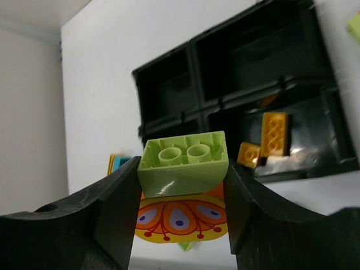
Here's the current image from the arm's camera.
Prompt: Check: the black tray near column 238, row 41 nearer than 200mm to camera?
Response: no

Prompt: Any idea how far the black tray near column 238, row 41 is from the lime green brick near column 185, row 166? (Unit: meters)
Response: ~0.343m

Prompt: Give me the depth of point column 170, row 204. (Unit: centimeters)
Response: ~14.2cm

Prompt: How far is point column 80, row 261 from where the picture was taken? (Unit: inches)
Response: ~2.8in

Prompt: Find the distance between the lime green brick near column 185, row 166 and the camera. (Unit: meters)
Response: ~0.131m

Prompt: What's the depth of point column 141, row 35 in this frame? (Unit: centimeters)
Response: ~59.3cm

